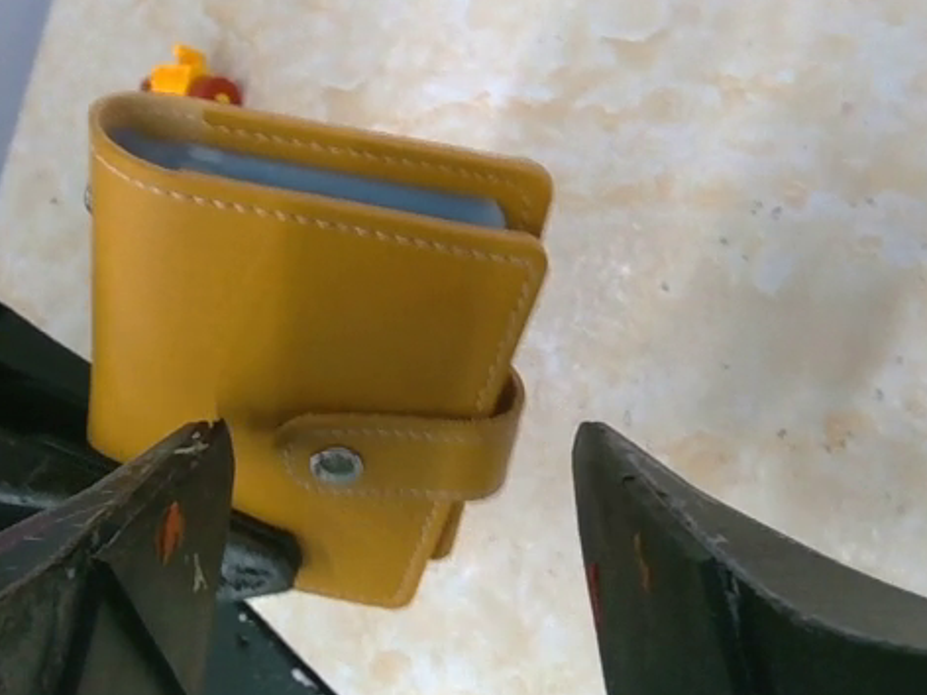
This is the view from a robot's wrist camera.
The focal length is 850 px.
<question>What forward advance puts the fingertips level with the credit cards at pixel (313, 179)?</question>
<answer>0.8 in.</answer>
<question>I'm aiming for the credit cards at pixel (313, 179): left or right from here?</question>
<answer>Left.</answer>
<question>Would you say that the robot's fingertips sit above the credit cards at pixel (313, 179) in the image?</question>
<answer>No.</answer>
